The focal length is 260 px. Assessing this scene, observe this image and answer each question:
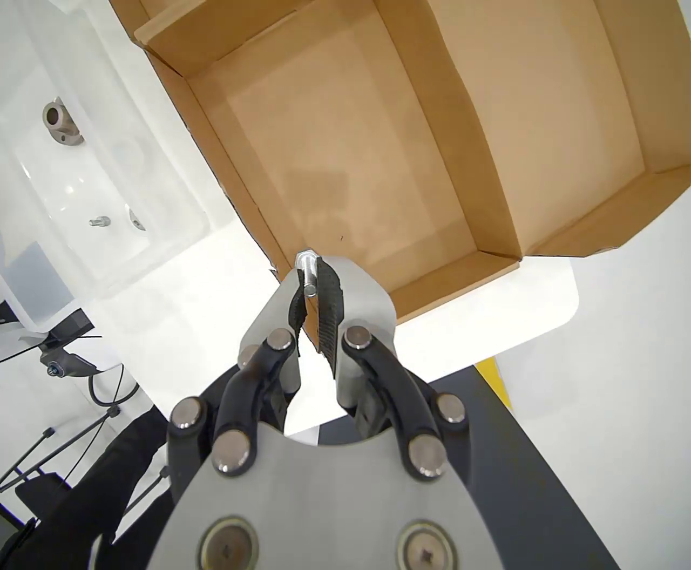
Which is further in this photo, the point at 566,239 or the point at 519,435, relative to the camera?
the point at 519,435

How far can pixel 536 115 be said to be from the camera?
0.211 meters

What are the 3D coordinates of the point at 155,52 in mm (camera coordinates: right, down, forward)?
(-153, -189, 205)

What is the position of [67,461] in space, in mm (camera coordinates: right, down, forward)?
(-1568, 1098, 1365)

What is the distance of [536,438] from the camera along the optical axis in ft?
3.989

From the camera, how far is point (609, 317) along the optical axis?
1.019 metres

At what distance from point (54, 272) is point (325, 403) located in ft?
1.345

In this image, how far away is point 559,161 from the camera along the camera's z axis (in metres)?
0.221

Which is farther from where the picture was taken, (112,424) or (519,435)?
(112,424)

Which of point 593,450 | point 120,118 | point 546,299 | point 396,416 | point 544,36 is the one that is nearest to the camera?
point 396,416

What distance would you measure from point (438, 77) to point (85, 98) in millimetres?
378

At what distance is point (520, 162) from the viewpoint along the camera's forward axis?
214 mm

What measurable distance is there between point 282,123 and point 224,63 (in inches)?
3.22

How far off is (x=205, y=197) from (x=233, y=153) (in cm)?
6.0

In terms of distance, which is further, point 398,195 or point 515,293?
point 515,293

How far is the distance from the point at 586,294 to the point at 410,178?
1202 millimetres

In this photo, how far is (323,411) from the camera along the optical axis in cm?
37.1

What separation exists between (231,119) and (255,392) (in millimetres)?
294

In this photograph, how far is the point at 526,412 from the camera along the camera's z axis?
1172 millimetres

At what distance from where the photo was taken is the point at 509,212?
220 millimetres

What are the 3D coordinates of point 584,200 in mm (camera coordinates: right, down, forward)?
(240, -71, 232)

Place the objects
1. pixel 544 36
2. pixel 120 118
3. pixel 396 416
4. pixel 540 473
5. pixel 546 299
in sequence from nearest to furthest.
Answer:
pixel 396 416, pixel 544 36, pixel 120 118, pixel 546 299, pixel 540 473

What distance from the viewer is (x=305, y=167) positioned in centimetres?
28.0
